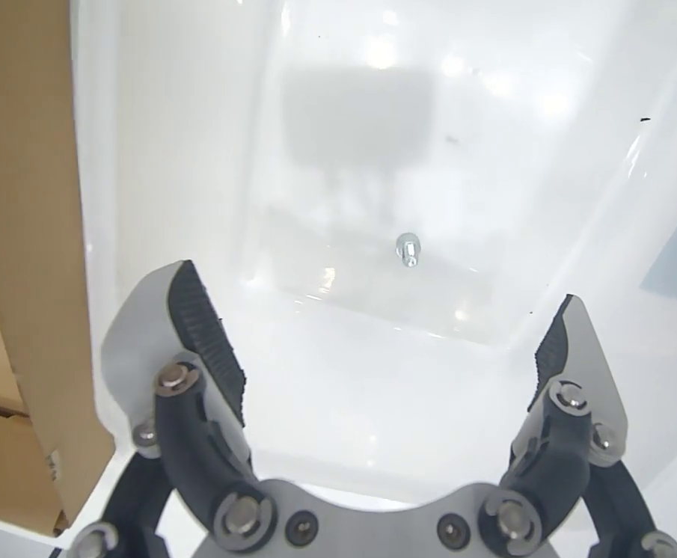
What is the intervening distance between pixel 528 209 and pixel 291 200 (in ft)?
0.39

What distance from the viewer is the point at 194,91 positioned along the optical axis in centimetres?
16.5

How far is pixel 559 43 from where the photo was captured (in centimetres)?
13.7

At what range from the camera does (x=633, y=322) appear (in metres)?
0.20

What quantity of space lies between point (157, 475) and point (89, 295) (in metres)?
0.18

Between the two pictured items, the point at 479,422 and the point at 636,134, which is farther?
the point at 479,422

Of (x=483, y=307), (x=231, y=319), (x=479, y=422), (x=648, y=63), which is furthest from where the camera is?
(x=479, y=422)

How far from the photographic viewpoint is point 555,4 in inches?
5.15

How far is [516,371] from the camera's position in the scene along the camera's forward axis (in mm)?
217

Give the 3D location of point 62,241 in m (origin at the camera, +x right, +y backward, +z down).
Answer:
(-0.135, -0.183, -0.019)

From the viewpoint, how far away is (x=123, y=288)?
21.9 cm

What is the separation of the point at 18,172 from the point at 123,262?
7.0 centimetres

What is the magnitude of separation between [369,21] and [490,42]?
0.168 feet

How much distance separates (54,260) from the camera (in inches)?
7.13

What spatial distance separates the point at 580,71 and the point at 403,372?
18.5cm

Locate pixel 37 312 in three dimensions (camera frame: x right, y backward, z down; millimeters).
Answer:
(-142, -176, 16)

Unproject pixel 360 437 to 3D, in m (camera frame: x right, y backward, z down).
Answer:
(0.016, -0.261, 0.117)

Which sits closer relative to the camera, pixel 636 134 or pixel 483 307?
pixel 636 134

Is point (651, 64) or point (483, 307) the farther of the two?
point (483, 307)

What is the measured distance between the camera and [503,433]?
24.8cm

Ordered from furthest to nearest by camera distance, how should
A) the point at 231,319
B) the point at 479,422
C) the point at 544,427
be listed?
1. the point at 479,422
2. the point at 231,319
3. the point at 544,427

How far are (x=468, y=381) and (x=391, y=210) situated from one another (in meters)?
0.13

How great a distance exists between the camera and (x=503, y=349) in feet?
0.69
